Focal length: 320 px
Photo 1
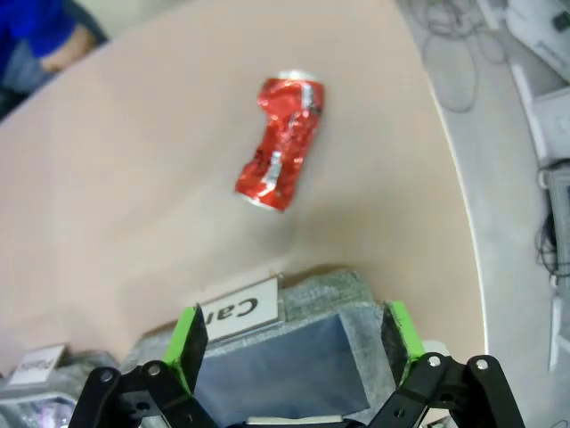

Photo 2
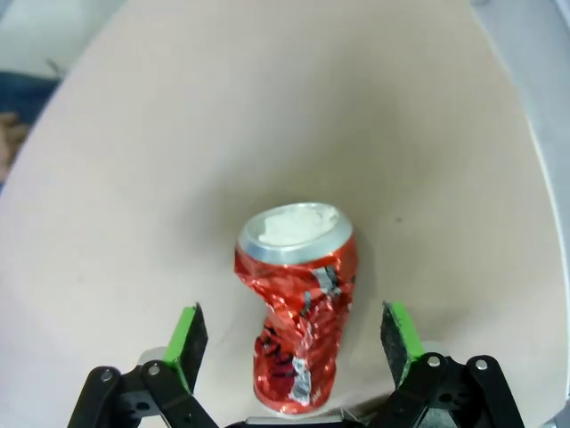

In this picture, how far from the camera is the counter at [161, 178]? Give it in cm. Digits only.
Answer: 17.0
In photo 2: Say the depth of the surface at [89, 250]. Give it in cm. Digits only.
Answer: 19.6
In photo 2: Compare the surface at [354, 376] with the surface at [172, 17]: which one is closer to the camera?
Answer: surface at [172, 17]
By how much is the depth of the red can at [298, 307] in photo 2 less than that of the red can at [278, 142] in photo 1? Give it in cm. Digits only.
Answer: 13.1
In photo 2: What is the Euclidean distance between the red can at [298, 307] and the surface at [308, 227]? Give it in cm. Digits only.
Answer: 3.8
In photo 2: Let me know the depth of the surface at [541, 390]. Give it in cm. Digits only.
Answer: 23.2
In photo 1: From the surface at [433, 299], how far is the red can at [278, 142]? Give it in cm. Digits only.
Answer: 23.9
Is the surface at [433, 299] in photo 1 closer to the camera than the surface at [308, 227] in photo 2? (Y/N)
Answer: N
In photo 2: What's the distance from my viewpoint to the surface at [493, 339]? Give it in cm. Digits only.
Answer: 20.1
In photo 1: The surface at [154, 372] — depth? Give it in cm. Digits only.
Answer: 9.5
